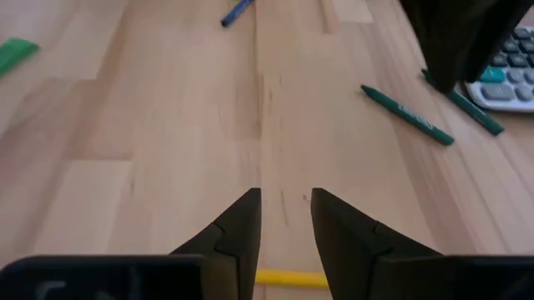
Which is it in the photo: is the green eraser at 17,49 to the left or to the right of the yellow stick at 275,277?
Left.
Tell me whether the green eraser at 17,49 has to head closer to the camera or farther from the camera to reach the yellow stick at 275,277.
Closer.
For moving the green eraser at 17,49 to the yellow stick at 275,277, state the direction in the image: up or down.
Down.
